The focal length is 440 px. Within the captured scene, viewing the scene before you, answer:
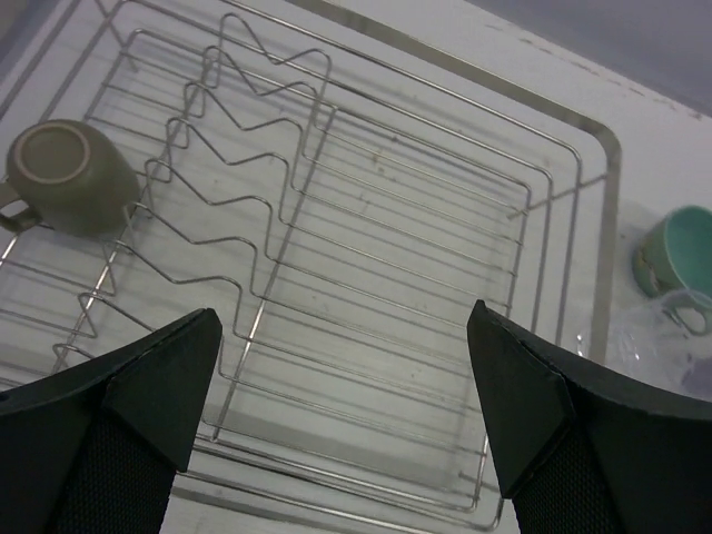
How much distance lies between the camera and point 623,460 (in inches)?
2.44

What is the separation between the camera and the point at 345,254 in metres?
0.365

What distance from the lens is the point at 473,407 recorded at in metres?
0.356

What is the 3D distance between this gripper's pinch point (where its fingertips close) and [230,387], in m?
0.200

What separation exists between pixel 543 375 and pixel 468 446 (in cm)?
28.8

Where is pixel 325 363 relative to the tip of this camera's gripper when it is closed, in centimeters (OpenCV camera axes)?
(-2.1, 4.8, 18.9)

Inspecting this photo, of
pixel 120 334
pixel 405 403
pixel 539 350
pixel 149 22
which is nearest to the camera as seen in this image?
pixel 539 350

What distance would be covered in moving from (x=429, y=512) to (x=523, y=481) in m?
0.263

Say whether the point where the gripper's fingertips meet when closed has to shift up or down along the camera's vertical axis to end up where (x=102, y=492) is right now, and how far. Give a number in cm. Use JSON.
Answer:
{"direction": "down", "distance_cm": 1.9}

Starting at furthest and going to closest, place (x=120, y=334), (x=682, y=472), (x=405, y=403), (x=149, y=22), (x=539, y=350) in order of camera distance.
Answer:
1. (x=149, y=22)
2. (x=405, y=403)
3. (x=120, y=334)
4. (x=539, y=350)
5. (x=682, y=472)

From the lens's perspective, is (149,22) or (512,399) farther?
(149,22)

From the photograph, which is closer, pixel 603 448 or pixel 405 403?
pixel 603 448

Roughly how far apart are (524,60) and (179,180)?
383 millimetres

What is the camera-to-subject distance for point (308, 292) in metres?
0.349

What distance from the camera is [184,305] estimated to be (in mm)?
324

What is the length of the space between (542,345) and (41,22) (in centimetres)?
46.1

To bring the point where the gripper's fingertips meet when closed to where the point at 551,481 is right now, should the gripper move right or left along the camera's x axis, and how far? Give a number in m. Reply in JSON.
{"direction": "right", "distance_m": 0.046}

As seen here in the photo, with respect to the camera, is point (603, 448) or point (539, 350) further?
point (539, 350)

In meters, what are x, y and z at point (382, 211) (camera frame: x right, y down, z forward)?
(0.017, -0.052, 0.383)

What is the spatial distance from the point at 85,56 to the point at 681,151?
2.019ft

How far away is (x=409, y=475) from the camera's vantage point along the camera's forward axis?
33.1cm

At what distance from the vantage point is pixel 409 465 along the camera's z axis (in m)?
0.333

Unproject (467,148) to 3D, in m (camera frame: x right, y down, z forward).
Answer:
(0.102, -0.119, 0.423)

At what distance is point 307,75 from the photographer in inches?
15.86

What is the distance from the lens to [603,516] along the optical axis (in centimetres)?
7.2

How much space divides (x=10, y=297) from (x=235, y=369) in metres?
0.162

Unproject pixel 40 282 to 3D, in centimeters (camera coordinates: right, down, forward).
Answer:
(-22.9, 0.8, 30.5)
